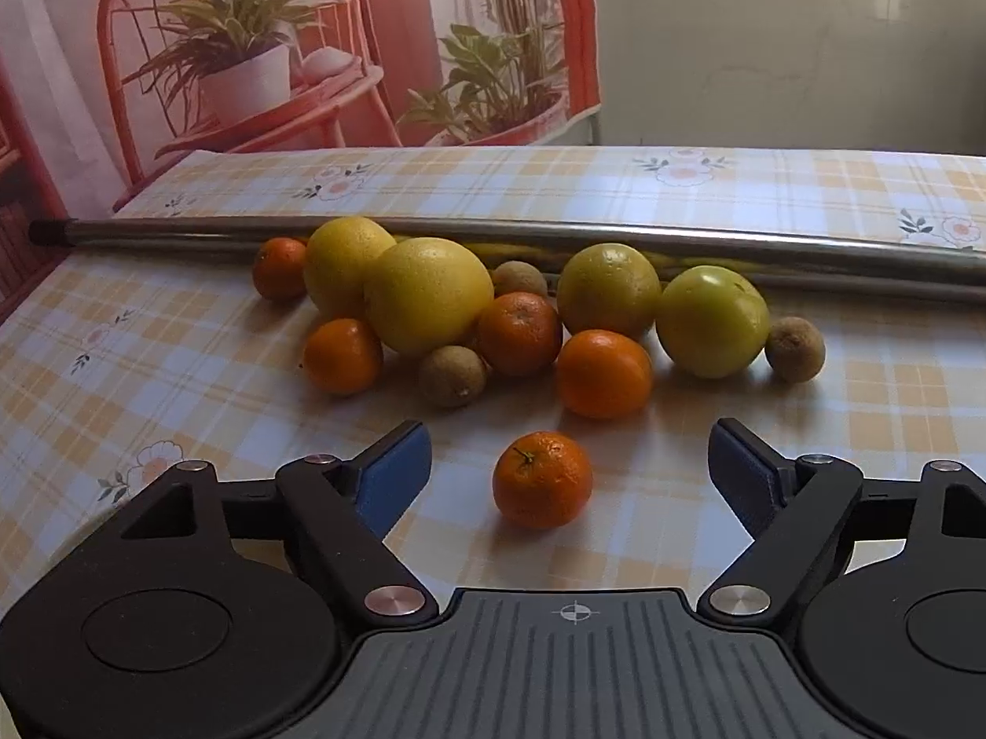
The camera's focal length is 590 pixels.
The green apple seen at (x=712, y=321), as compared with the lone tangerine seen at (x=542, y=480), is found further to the right in the image.
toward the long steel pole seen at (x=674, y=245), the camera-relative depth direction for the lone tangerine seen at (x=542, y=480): farther
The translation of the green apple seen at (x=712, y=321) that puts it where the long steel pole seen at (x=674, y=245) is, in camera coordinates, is 0.2 inches left, 1.3 inches up and 2.2 inches forward.
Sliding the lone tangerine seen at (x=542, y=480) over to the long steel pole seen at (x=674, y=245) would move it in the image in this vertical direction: up.
